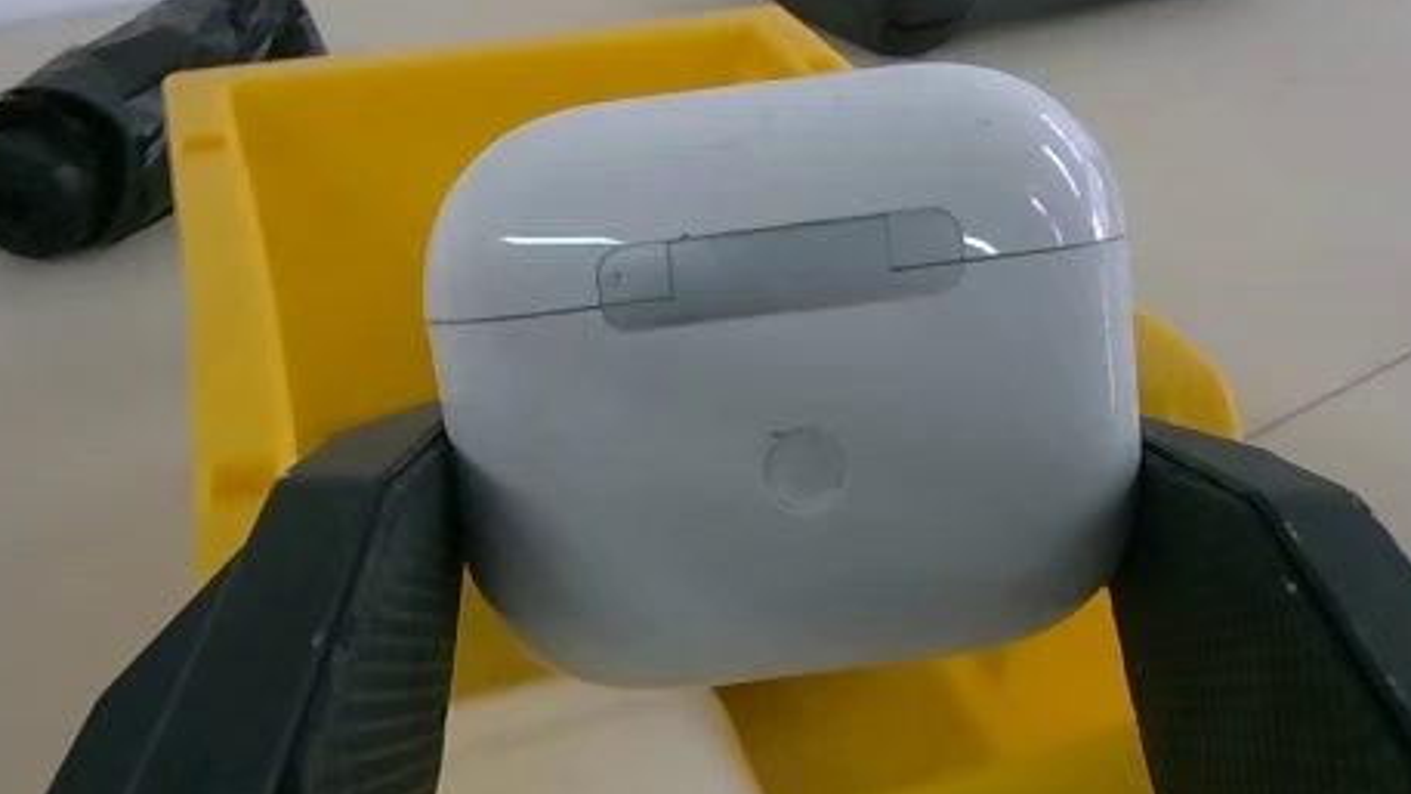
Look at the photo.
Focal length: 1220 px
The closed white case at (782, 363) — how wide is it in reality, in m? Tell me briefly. The breadth of the closed white case at (782, 363) is about 0.051 m.
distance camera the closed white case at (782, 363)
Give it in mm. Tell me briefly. The depth of the closed white case at (782, 363) is 87 mm.
